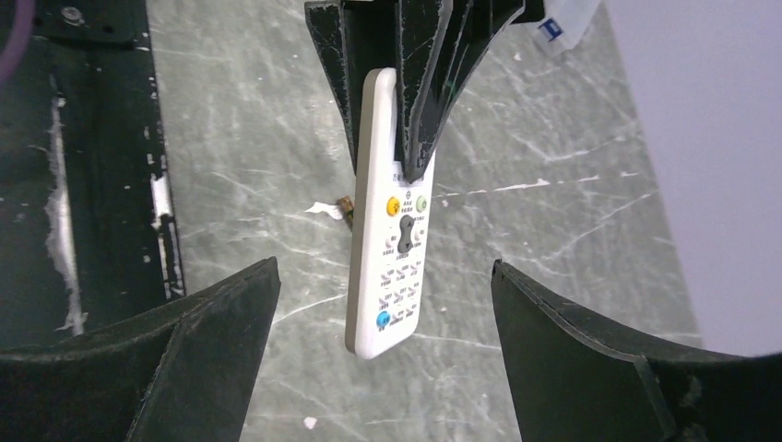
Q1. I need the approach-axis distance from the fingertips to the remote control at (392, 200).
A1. Roughly 4 cm.

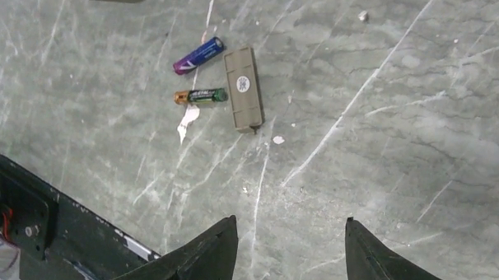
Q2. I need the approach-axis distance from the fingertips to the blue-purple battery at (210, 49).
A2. Roughly 15 cm.

